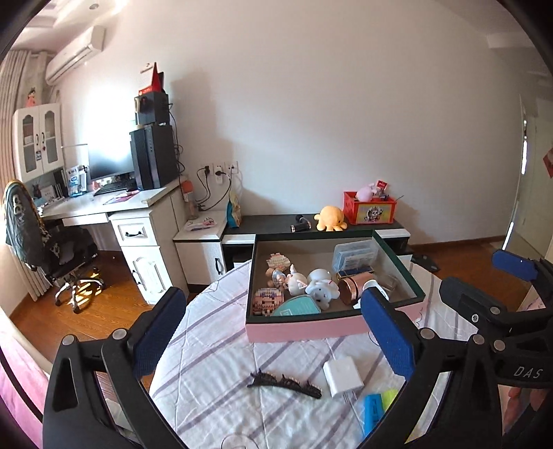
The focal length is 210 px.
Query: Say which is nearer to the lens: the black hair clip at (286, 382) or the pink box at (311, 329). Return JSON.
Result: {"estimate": "black hair clip"}
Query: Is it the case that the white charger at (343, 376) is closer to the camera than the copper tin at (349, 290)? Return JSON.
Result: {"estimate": true}
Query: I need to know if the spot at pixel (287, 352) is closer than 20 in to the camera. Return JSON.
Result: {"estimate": true}
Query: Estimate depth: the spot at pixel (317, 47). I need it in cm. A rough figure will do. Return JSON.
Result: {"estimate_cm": 103}
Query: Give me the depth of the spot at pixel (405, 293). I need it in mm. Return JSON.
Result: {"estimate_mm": 315}
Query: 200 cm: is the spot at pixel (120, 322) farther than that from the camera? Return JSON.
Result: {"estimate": false}
